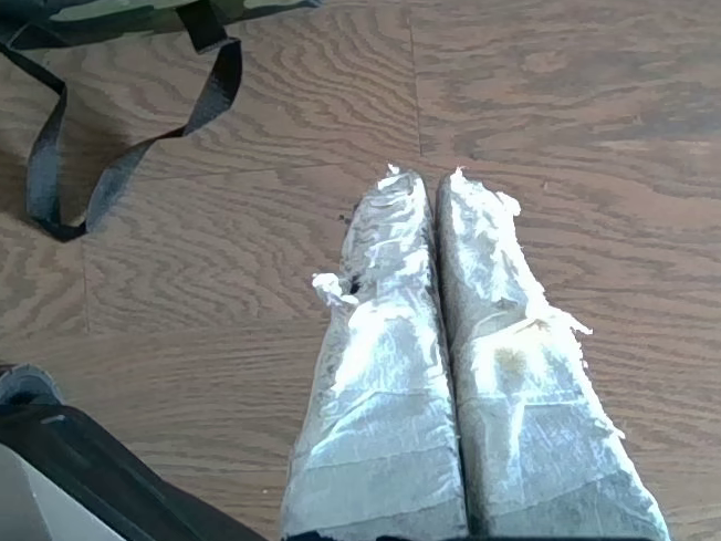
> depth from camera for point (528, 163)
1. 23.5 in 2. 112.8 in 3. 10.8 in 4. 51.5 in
1
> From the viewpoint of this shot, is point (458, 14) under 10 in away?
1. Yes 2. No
2
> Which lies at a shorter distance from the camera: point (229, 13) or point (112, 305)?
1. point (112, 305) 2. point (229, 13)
2
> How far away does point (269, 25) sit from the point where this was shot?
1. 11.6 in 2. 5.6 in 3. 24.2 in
3
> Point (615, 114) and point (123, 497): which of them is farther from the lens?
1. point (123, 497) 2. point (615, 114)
2
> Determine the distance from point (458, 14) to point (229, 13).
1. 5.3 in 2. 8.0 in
2
